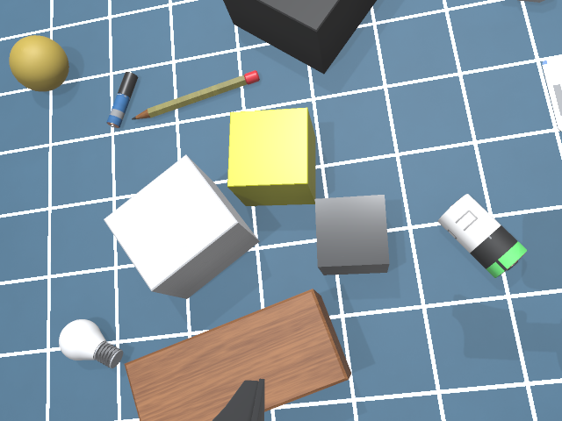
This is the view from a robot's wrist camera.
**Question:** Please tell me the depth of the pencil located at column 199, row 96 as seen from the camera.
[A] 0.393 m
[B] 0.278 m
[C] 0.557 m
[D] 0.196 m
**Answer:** A

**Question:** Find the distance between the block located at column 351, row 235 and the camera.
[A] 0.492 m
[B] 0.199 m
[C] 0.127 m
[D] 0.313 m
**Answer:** D

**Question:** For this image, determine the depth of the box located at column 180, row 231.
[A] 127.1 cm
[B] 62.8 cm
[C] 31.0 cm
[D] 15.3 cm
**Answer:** C

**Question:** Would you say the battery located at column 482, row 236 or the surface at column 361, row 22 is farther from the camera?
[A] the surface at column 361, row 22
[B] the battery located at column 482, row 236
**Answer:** A

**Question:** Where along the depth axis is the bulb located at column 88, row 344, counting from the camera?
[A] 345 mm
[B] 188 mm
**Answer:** A

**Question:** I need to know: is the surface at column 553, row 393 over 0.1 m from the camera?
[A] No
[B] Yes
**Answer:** B

